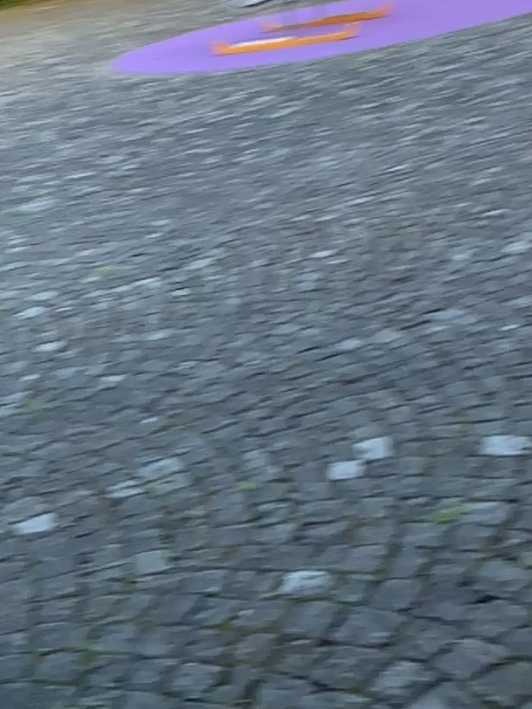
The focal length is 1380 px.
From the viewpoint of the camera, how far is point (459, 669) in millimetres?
2318

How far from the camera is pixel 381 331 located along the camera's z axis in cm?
394

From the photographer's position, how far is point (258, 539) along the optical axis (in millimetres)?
2906

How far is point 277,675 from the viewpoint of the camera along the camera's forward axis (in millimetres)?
2414

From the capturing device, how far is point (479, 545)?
2699 mm

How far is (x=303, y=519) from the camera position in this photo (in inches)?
116

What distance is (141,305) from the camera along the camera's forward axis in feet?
15.0
